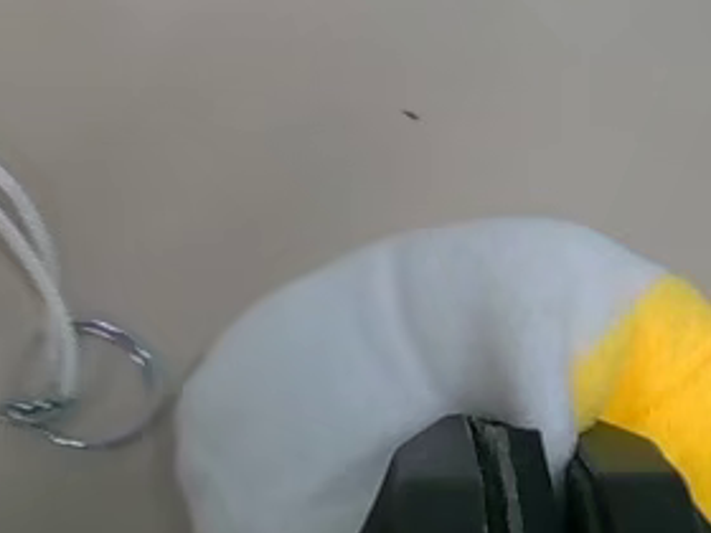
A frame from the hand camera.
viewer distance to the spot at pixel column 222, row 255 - 0.145 meters
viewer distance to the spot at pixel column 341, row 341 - 0.104 meters
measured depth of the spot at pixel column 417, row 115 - 0.176 meters
